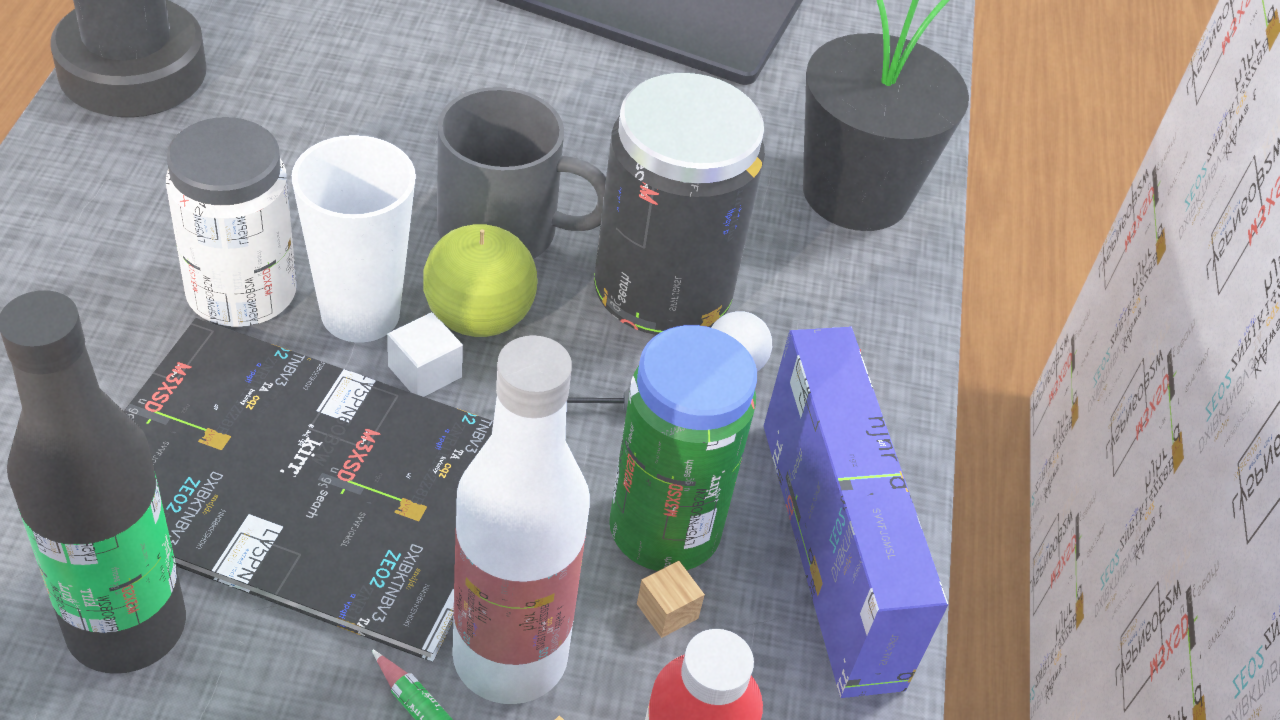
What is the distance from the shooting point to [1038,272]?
201.6 centimetres

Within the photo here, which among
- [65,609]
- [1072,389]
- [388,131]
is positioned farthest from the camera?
[1072,389]

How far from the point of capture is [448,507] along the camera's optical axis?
2.716 feet

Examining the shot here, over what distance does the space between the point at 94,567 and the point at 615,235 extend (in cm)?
35.7

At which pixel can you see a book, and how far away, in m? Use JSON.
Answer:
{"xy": [309, 484], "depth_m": 0.828}

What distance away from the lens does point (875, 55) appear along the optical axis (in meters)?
0.994

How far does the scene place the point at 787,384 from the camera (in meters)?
0.846

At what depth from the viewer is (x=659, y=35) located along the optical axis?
112.0 cm

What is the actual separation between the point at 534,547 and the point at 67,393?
0.671ft

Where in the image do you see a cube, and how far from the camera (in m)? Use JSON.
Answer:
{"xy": [670, 599], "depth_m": 0.787}

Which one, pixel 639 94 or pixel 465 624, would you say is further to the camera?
pixel 639 94

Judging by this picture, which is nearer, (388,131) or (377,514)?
(377,514)

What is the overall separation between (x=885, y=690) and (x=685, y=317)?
25.9 cm

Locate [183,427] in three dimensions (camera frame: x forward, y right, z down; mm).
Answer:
(844, -255, 38)

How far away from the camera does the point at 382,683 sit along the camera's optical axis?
0.765 meters

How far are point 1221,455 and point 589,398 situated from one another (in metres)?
0.566

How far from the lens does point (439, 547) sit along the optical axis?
0.810 metres

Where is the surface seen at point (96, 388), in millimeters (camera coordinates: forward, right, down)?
(633, -228, 12)

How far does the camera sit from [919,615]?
73.2 centimetres
